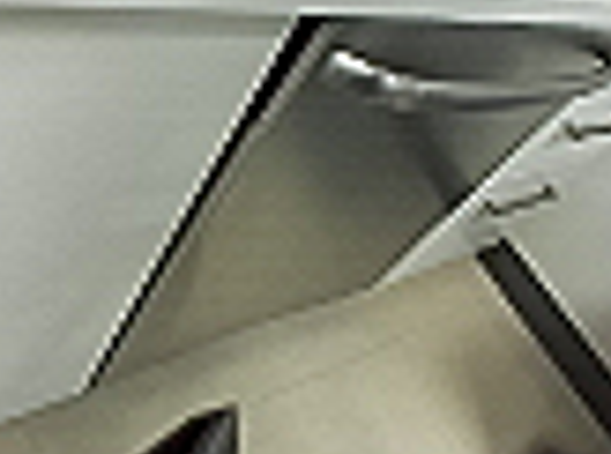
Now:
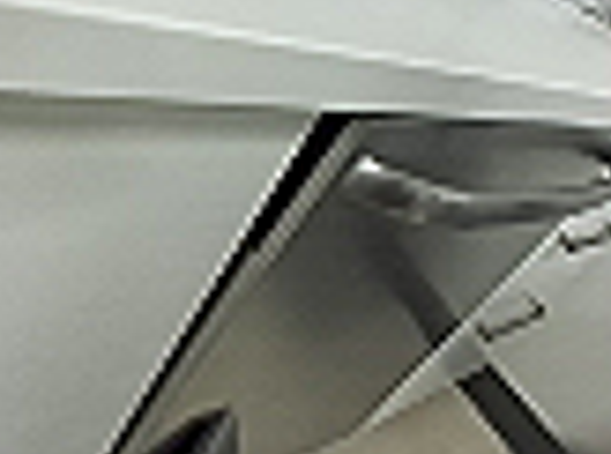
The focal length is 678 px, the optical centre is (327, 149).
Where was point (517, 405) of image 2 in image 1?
[529, 276]
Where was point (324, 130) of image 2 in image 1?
[303, 29]
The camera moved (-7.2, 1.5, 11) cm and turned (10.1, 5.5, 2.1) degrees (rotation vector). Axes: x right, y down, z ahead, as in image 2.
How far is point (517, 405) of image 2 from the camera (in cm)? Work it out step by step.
Match in image 1: (529, 276)
Lens distortion: small
With the camera's turn undone = (529, 276) rotated by (-10.1, -5.5, -2.1) degrees = (475, 394)
Shift in x = 475 - 517 = -42 px
Pixels from centre = 475 - 327 = 148 px
Depth = (focal length × move right - pixels from centre × move ahead) / shift = (678 × (-7.2) - 148 × 11) / (-42) = (-4881.6 - 1628) / (-42) = -6509.6 / (-42) = 155.0 cm
